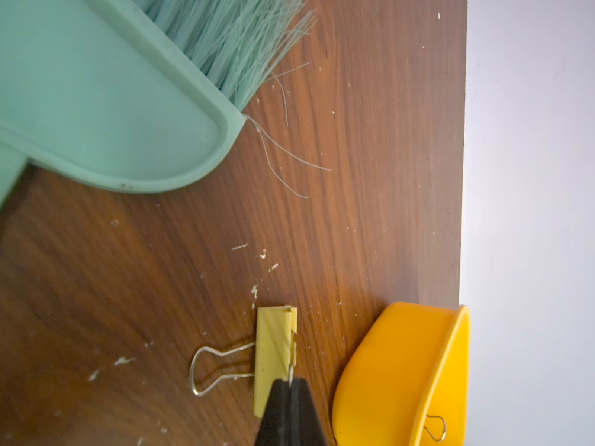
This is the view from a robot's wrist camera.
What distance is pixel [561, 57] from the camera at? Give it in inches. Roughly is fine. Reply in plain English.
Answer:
The camera's distance to pixel [561, 57] comes out to 15 inches.
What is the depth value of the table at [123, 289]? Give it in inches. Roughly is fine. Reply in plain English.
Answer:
As far as I can tell, the table at [123, 289] is 3 inches from the camera.
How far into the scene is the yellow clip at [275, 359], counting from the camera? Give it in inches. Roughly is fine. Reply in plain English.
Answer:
The depth of the yellow clip at [275, 359] is 5 inches.
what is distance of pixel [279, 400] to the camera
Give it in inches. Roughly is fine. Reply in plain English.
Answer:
Relative to the camera, pixel [279, 400] sits at a depth of 3 inches.
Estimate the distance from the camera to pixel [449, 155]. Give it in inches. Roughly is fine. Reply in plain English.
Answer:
Pixel [449, 155] has a depth from the camera of 16 inches.
